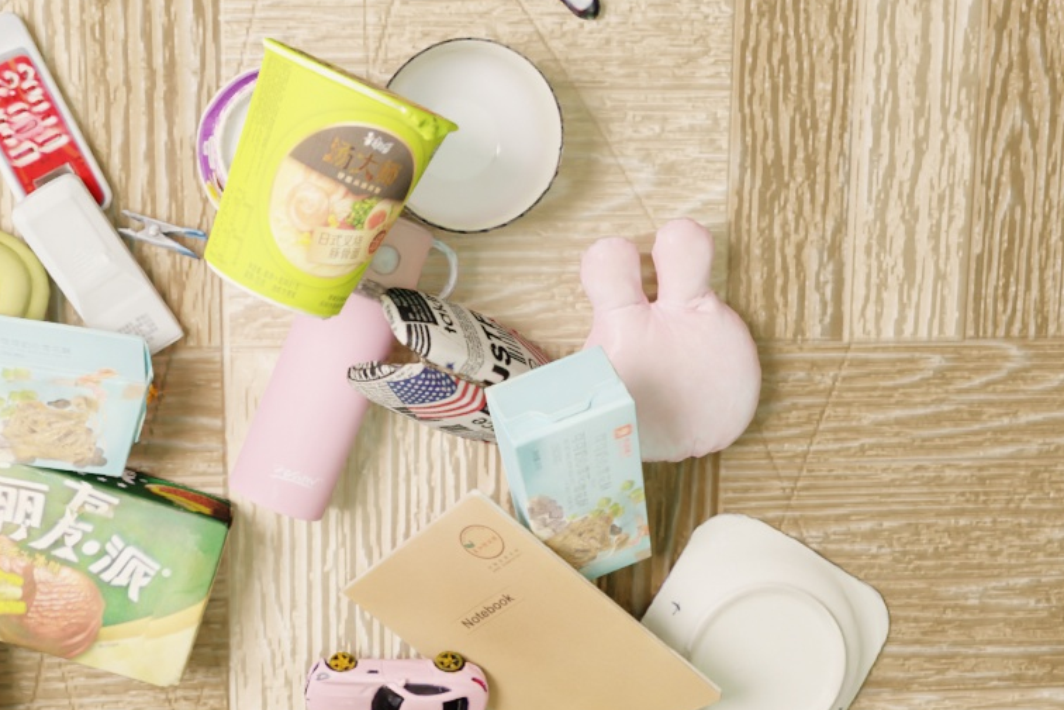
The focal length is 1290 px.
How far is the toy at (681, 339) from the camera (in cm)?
83.2
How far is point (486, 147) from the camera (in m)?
0.77
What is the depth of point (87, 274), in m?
0.79
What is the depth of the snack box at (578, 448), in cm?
79.6
